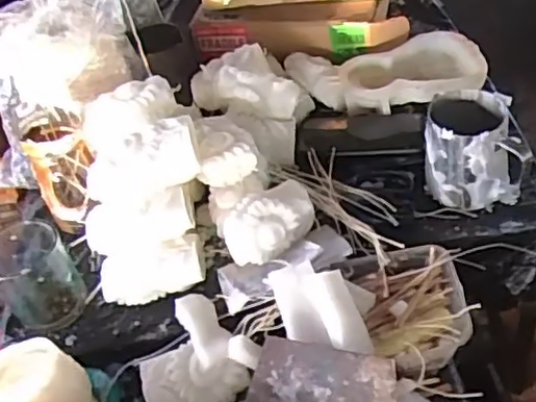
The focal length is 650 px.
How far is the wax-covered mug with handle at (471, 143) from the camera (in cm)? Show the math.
Opposite edges: (476, 90), (476, 211)
Real size ≈ 13.1 cm
Size in the image = 211 - 90 = 121 px
Distance from the camera = focal length · real size / size in the image = 650 · 13.1 / 121 = 70.4 cm
